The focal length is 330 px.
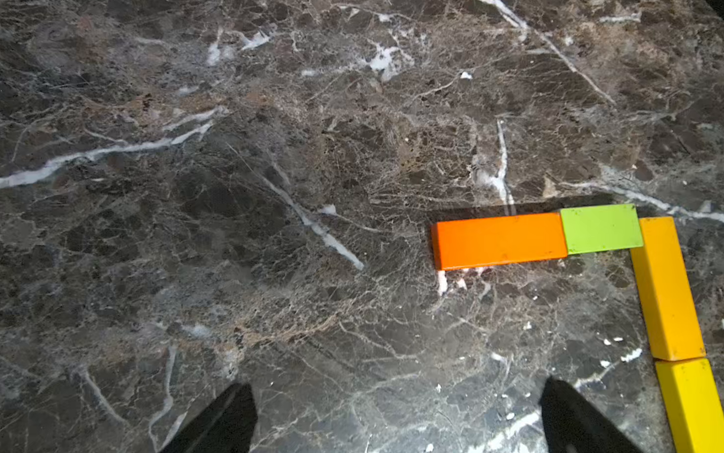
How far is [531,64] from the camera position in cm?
24.9

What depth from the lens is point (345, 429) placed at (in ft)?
0.66

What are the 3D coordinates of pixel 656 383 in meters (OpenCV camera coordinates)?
(0.205, 0.102, 0.218)

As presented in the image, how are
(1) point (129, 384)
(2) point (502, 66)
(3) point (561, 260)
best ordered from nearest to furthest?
(1) point (129, 384)
(3) point (561, 260)
(2) point (502, 66)

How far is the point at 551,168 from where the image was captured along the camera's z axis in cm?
23.7

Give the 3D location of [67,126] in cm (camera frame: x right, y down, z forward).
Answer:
(-17.8, -5.8, 21.8)

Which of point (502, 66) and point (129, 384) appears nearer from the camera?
point (129, 384)

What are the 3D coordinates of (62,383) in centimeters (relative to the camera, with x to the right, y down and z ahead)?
(-15.6, 7.7, 19.7)

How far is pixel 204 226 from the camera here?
214 millimetres

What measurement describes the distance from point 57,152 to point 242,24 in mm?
135

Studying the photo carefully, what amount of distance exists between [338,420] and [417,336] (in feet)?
0.21

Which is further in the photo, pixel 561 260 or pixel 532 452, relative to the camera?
pixel 561 260

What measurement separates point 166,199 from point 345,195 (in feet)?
0.35

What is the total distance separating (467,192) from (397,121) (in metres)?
0.07

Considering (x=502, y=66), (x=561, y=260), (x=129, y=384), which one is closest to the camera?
(x=129, y=384)

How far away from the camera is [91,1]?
23.1 cm

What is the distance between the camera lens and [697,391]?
0.20 metres

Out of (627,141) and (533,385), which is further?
(627,141)

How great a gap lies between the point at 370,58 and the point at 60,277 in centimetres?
22.7

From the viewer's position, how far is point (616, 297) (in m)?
0.23

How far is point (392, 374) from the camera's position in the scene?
208 millimetres

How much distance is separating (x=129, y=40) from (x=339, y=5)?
0.14m

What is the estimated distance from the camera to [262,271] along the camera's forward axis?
0.21 m
